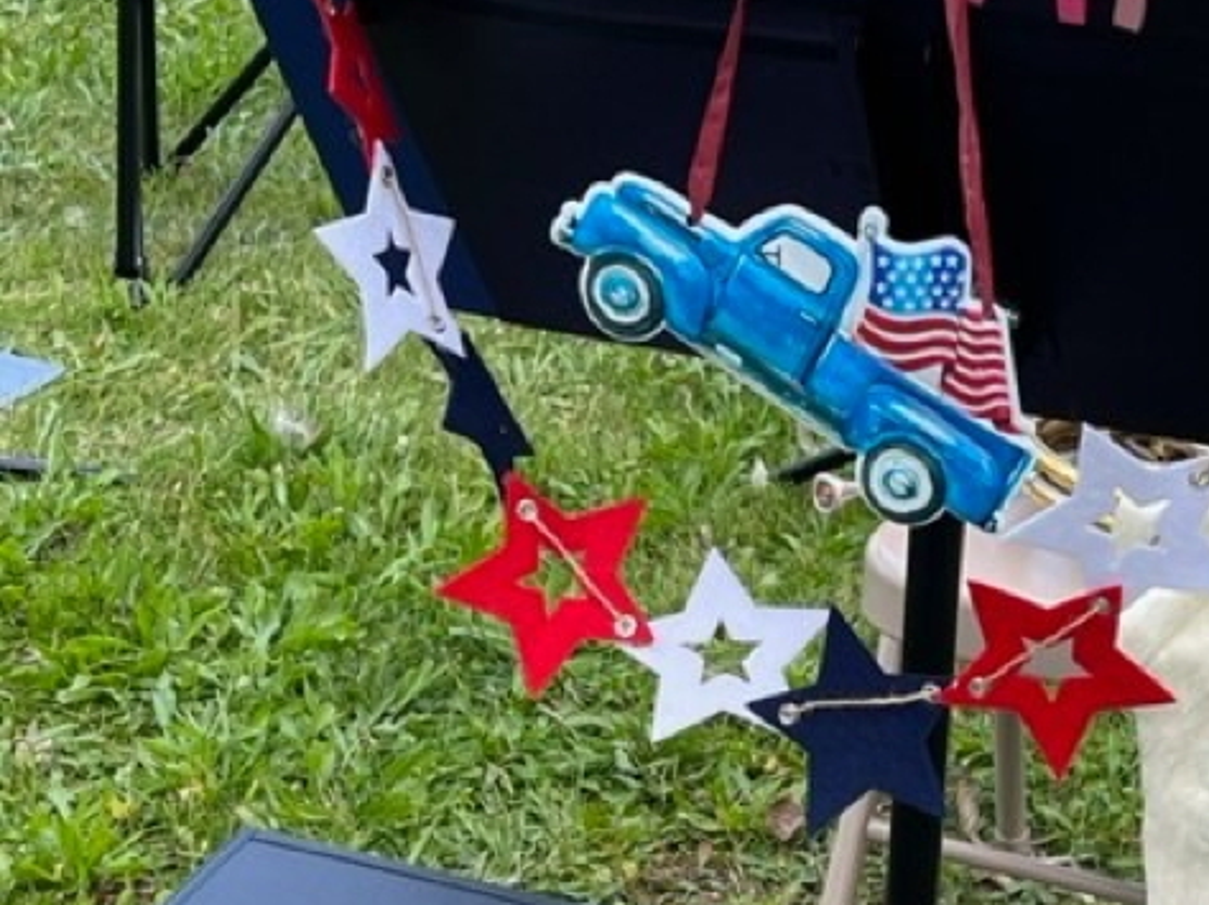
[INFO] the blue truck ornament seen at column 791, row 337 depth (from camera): 142 cm.
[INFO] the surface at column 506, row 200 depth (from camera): 151 cm.
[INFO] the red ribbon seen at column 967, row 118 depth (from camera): 138 cm.
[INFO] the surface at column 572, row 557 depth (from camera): 157 cm.
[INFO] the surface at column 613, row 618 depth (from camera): 157 cm.
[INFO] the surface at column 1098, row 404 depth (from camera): 147 cm.
